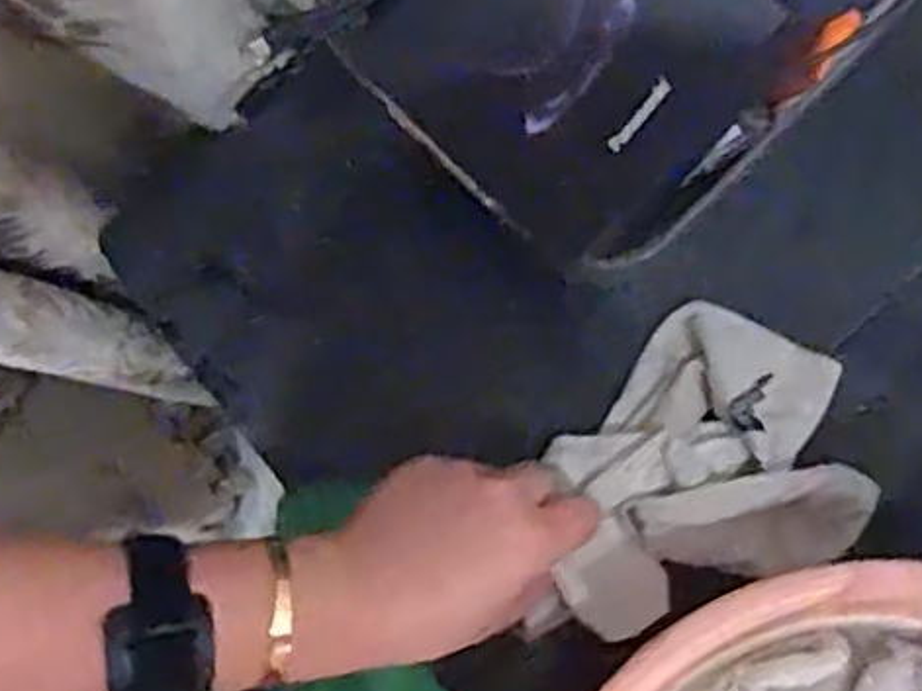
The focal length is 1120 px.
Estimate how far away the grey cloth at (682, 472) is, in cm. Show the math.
Opposite edges: (556, 476), (867, 476)
Real size ≈ 14.2 cm
Size in pixels = 867 − 556 = 311 px
Distance from the camera = focal length × real size / size in pixels = 1120 × 14.2 / 311 = 51.1 cm
